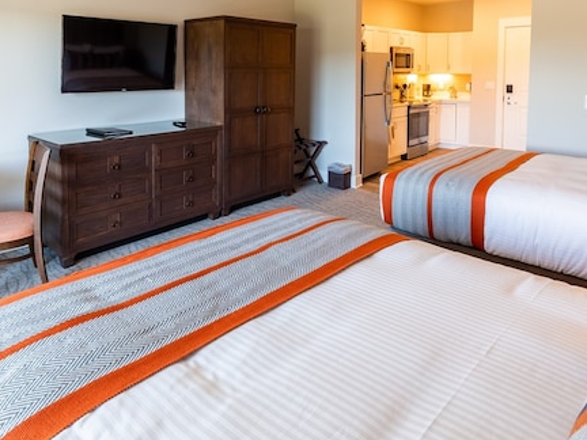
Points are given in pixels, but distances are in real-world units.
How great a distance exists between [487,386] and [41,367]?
983 mm

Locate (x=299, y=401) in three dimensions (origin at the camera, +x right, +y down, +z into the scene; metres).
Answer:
(0.01, 0.38, 1.08)

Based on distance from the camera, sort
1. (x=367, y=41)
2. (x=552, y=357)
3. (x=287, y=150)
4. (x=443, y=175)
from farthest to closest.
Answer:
1. (x=367, y=41)
2. (x=287, y=150)
3. (x=443, y=175)
4. (x=552, y=357)

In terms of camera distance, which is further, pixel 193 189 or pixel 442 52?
pixel 442 52

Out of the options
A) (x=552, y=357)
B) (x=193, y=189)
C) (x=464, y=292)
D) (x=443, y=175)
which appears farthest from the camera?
(x=193, y=189)

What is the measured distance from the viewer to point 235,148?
5.13 meters

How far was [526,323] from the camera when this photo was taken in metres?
1.45

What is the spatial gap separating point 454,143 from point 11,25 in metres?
7.44

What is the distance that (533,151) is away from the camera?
4.81 m

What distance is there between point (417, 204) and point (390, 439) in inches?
109

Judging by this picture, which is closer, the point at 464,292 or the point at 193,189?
the point at 464,292

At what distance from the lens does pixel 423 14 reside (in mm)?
9553

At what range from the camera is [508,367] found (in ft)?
4.09

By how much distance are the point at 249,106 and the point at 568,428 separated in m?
4.53

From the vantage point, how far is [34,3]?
388 centimetres

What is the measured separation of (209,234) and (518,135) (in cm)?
751

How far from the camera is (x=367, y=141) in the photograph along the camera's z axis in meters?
6.81

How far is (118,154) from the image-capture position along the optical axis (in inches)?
158

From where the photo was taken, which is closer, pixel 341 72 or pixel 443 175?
pixel 443 175

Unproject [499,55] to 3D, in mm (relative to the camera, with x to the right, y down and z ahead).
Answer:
(3106, -2504, 8320)

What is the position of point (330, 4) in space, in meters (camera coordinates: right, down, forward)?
(0.42, -2.51, 6.22)

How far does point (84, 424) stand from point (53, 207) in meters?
3.22

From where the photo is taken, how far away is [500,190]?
329cm
